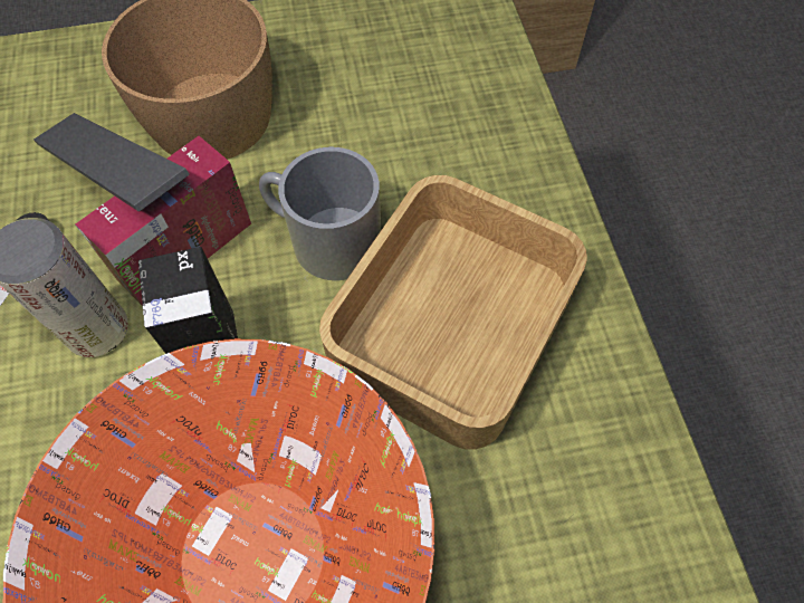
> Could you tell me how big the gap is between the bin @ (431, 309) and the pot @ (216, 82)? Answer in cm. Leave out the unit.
17.0
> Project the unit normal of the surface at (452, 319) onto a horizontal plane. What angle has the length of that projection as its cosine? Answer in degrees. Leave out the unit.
90
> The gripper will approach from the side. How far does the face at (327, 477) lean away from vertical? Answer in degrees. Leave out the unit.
40
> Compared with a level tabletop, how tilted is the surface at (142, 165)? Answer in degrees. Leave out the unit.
26
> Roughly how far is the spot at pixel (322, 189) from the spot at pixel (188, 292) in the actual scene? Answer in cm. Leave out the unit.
17.7
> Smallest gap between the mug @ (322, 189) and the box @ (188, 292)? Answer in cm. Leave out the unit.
7.1
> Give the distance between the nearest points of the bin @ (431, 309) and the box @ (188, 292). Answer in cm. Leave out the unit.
6.9
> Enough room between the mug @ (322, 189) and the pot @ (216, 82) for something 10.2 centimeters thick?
no
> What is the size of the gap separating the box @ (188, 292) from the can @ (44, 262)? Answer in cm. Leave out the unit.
4.3
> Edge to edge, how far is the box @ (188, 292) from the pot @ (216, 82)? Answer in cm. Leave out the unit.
15.4
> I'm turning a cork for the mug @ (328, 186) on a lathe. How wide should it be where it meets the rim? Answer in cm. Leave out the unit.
7.2
